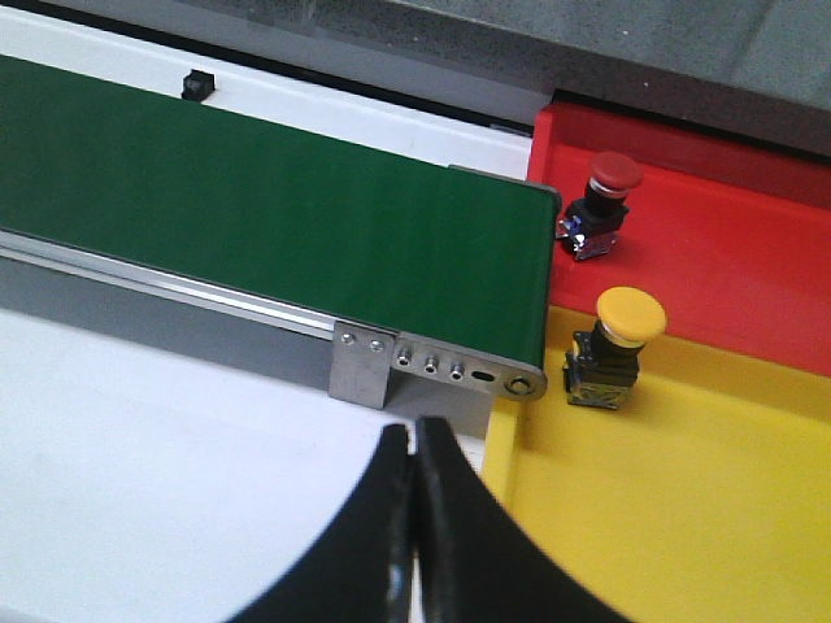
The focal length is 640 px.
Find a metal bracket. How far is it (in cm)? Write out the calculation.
Location: (361, 349)
Edge pixels: (333, 360), (390, 369)
Span in the image = sqrt((390 - 333)^2 + (369 - 360)^2) = 58 px
Physical span: about 3.2 cm
Distance from the camera = focal length * physical span / span in the image = 640 * 3.2 / 58 = 35.3 cm
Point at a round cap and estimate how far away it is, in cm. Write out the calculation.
Location: (632, 317)
Edge pixels: (597, 314), (665, 314)
Span in the image = 665 - 597 = 68 px
Physical span: about 3.6 cm
Distance from the camera = focal length * physical span / span in the image = 640 * 3.6 / 68 = 33.9 cm
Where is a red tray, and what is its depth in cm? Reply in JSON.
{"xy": [725, 232], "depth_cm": 53.5}
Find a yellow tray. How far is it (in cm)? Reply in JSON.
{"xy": [682, 502], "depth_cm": 36.0}
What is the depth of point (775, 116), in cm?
52.0
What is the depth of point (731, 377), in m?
0.409
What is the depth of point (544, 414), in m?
0.388
